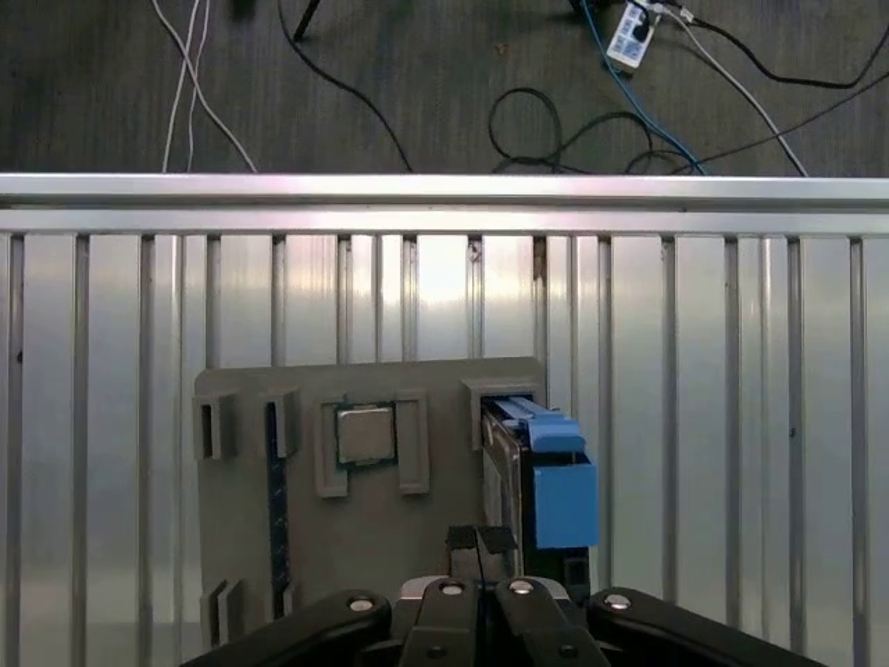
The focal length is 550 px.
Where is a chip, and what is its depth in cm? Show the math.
Pixel: (364, 435)
Edge pixels: (364, 406), (367, 465)
Apparent size = sqrt((367 - 364)^2 + (465 - 406)^2) = 59 px
Actual size: about 3.4 cm
Distance = focal length * actual size / apparent size = 550 * 3.4 / 59 = 31.7 cm
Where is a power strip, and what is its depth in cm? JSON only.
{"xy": [632, 31], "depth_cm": 118.0}
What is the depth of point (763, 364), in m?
0.344
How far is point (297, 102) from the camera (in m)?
1.190
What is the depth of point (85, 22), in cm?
118.9
